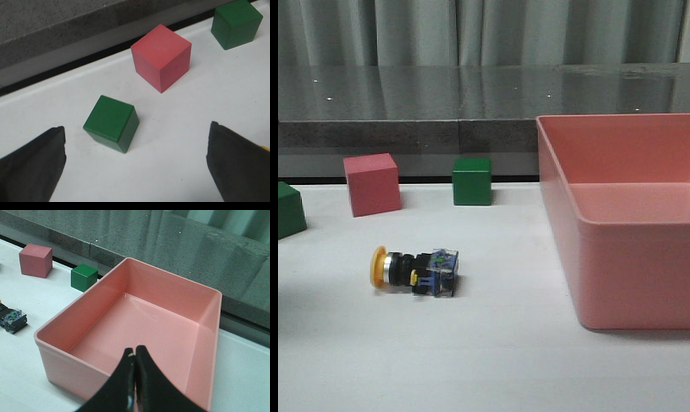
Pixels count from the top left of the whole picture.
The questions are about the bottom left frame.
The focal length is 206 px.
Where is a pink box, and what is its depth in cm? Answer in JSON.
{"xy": [76, 376], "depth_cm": 27.2}
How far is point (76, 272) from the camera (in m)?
0.51
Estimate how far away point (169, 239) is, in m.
0.71
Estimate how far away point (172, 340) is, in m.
0.45
